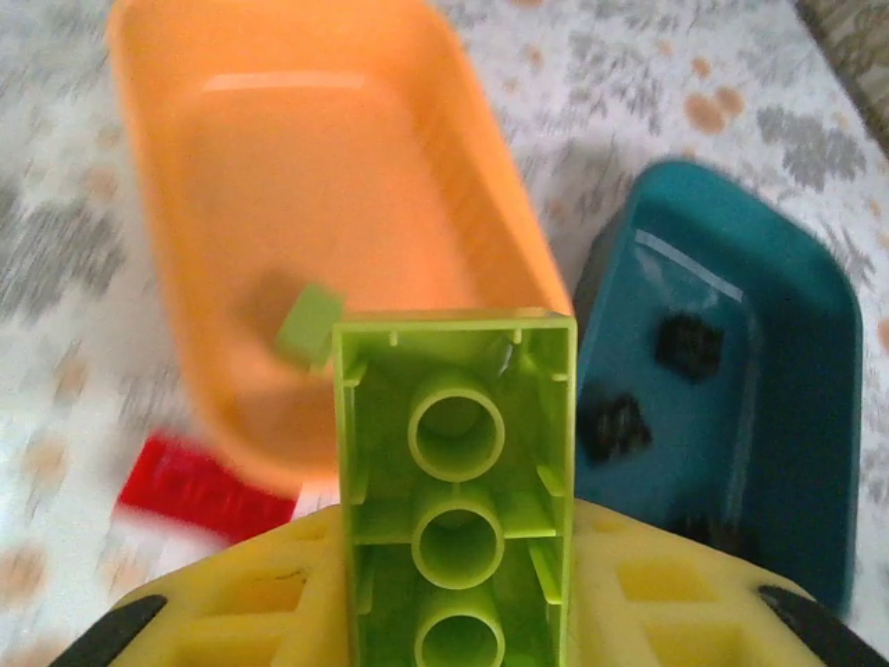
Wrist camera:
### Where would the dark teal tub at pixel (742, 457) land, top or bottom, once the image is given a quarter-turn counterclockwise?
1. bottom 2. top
2. top

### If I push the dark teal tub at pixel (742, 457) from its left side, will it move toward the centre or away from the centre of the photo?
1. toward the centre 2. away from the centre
2. away from the centre

